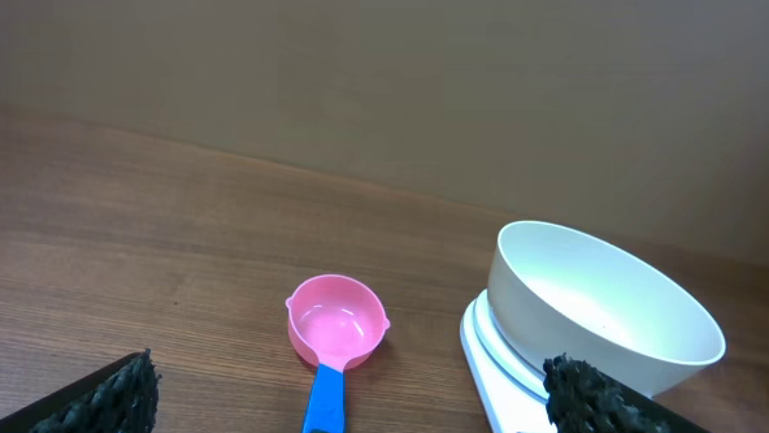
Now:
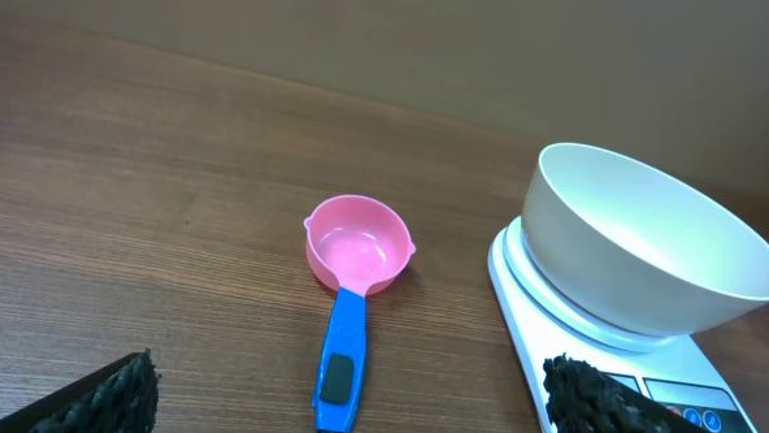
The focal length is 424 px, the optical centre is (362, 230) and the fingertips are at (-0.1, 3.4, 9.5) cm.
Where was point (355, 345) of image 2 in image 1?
[334, 420]
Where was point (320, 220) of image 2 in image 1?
[300, 299]
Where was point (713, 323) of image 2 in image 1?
[666, 386]
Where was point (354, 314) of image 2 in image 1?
[333, 389]
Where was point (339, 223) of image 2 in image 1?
[319, 300]
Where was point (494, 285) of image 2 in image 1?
[466, 355]
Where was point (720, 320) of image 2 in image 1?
[667, 384]
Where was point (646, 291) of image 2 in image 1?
[599, 360]
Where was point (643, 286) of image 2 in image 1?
[596, 355]
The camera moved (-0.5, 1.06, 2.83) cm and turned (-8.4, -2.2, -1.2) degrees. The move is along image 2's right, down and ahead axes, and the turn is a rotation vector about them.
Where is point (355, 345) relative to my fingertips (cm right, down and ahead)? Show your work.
Same point in image 1: (334, 420)
Lens distortion: small
Without the rotation = (334, 420) rotated by (8.4, 2.2, 1.2) degrees = (348, 349)
Disparity in x = 348 - 355 = -7 px, too small to triangulate
Estimated depth ≈ 23.9 cm
Right of the camera = (x - centre x) × depth / focal length = (355 - 362) × 23.9 / 424 = -0.4 cm
Down from the camera = (y - centre y) × depth / focal length = (345 - 230) × 23.9 / 424 = 6.5 cm
From the fingertips = (right, down, depth) - fingertips = (-0.4, 6.5, 23.9) - (-0.1, 3.4, 9.5) = (-0.3, 3.1, 14.4) cm
Between the fingers? no
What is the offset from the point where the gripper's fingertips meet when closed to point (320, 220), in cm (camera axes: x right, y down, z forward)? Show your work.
Same point in image 1: (300, 299)
Lens distortion: small
Without the rotation = (300, 299) rotated by (8.4, 2.2, 1.2) degrees = (316, 235)
Disparity in y = 235 - 220 = 15 px
Pixels from centre = 235 - 230 = 5 px
Depth = (focal length × move down - pixels from centre × move ahead) / disparity = (424 × 1.06 - 5 × 2.83) / 15 = (449.44 - 14.15) / 15 = 435.29 / 15 = 29.0 cm
Right of the camera = (x - centre x) × depth / focal length = (320 - 362) × 29.0 / 424 = -2.9 cm
Down from the camera = (y - centre y) × depth / focal length = (220 - 230) × 29.0 / 424 = -0.7 cm
From the fingertips = (right, down, depth) - fingertips = (-2.9, -0.7, 29.0) - (-0.1, 3.4, 9.5) = (-2.8, -4.1, 19.5) cm
Between the fingers? no
